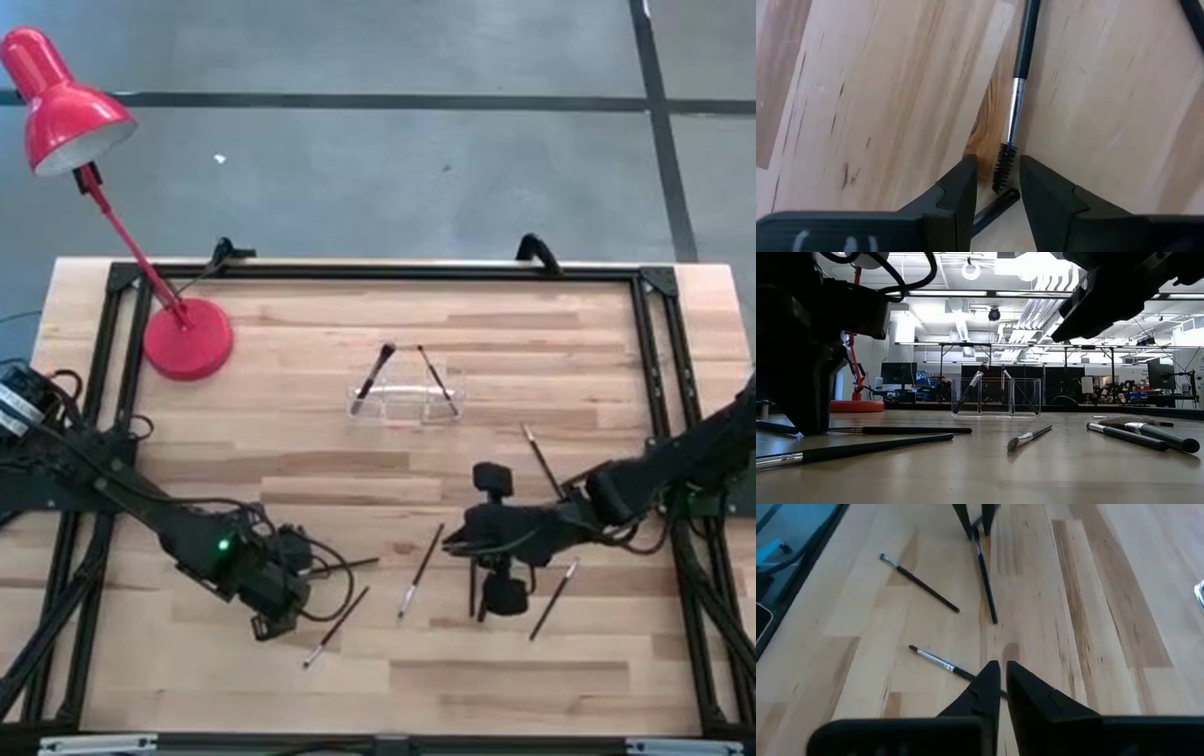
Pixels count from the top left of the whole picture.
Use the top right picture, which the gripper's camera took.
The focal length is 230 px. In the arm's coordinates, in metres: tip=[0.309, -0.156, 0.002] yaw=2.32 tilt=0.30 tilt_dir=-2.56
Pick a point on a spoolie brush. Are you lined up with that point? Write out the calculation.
Spoolie brush: at (1014, 105)
Where the gripper would land: (1002, 167)
Gap right in the picture ~ 0.005 m
Gap up in the picture ~ 0.029 m
Picture right, in the arm's axes = (cos(yaw), sin(yaw)) = (cos(2.32), sin(2.32)) = (-0.681, 0.732)
Picture up, in the arm's axes = (-sin(yaw), cos(yaw)) = (-0.732, -0.681)
Move = gap right * picture right + gap up * picture up = 0.005 * (-0.681, 0.732) + 0.029 * (-0.732, -0.681) = (-0.025, -0.016) m
Goal = tip + move = (0.309, -0.156) + (-0.025, -0.016) = (0.284, -0.172) m
Distance to move = sqrt((-0.025)**2 + (-0.016)**2) = 0.030 m
Lined up (within 0.02 m)? 0.030 >= 0.02, so no
